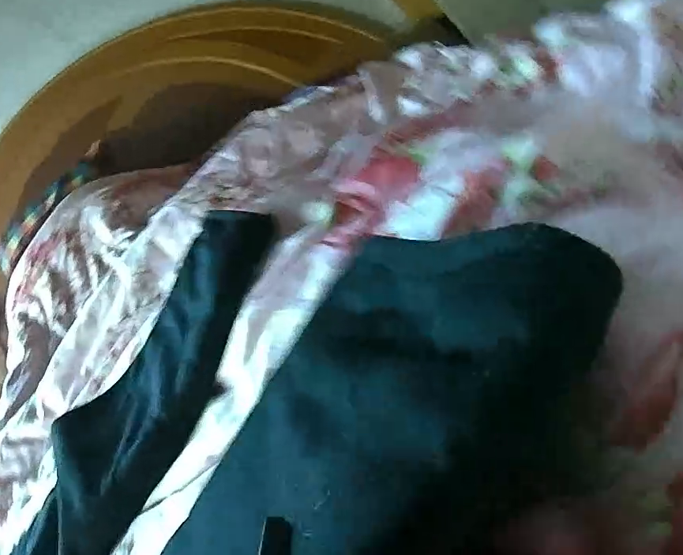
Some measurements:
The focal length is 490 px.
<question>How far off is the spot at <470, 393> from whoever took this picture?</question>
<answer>11.0 cm</answer>
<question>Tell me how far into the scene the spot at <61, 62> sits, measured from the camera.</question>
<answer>149.9 cm</answer>
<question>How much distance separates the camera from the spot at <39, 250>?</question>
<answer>128.8 cm</answer>
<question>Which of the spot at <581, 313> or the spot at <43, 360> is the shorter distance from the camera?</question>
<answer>The spot at <581, 313></answer>
